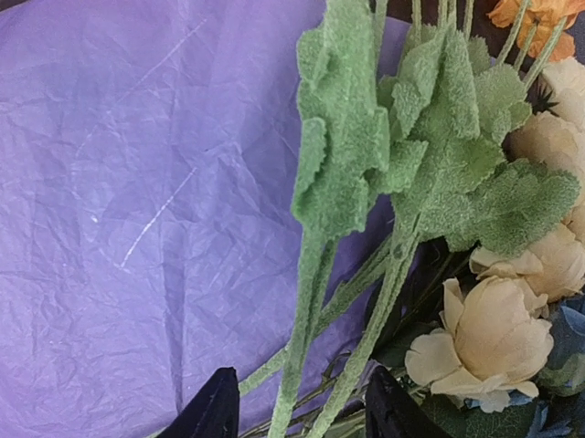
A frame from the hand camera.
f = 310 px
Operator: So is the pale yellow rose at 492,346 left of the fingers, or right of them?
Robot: right
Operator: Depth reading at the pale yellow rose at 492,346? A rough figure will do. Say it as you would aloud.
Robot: nine centimetres
